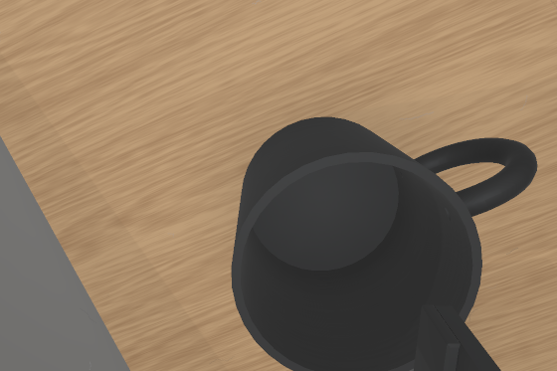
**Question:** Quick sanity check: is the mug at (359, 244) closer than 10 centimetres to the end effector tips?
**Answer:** No

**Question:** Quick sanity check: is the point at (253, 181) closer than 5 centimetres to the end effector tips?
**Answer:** No

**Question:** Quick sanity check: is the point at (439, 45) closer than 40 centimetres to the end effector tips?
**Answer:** Yes

